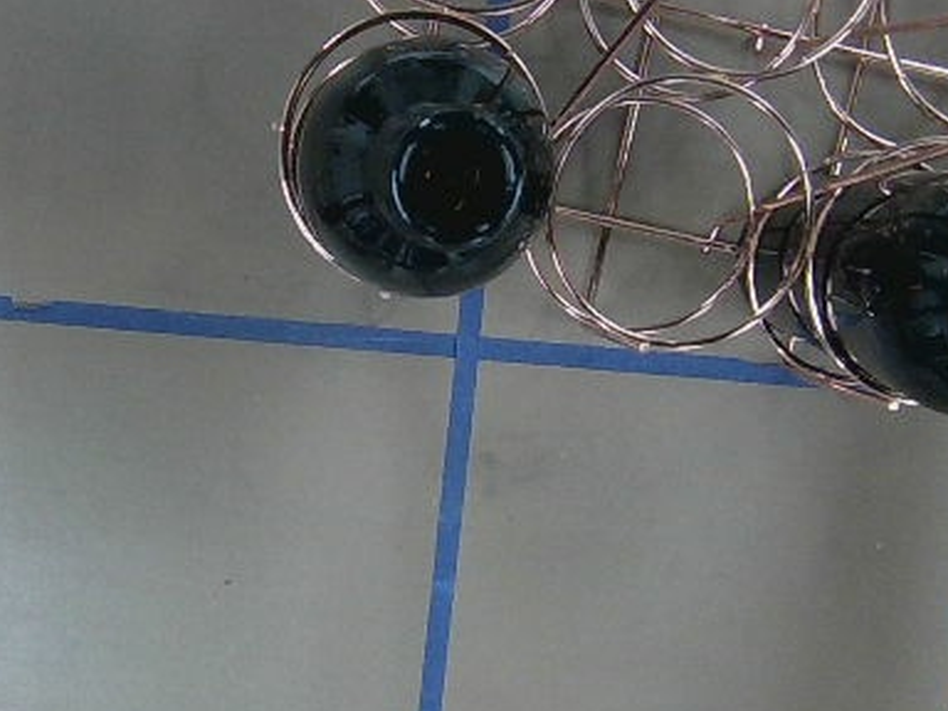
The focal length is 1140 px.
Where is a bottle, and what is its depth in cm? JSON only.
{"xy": [423, 166], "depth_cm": 21.3}
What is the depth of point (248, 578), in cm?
48.6
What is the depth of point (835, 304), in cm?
34.9
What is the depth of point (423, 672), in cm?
49.3
